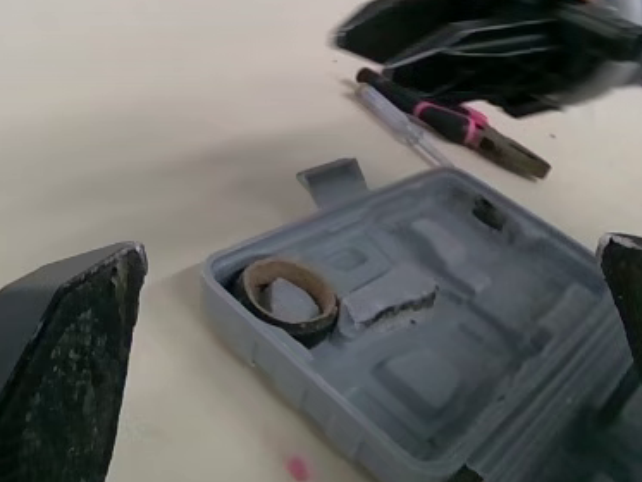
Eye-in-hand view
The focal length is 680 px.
At what distance from the camera does the surface at x=389, y=317 appear? Roughly is fine.
Answer:
267 mm
Depth estimate for the surface at x=147, y=436, please. Roughly is fine.
Answer:
202 mm
Guess how far the surface at x=412, y=197 is from the lens. Roughly is fine.
Answer:
344 mm
camera to the surface at x=255, y=352 distance pls
Roughly is fine.
Answer:
231 mm
Who's closer to the camera, the surface at x=487, y=85 or the surface at x=252, y=460?
Answer:
The surface at x=252, y=460
In this picture, how far from the camera is the surface at x=505, y=303? Roughly is fine.
Answer:
299 mm
